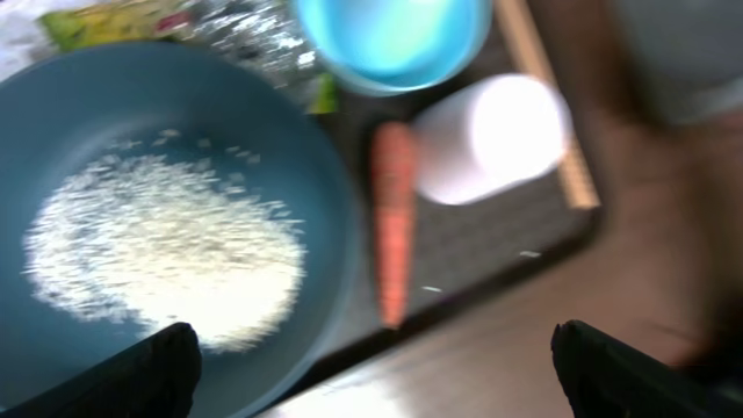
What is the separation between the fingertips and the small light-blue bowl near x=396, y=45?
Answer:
Looks like 7.6 in.
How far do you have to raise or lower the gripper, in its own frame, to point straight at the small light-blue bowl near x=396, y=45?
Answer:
The gripper should go 2.4 in up.
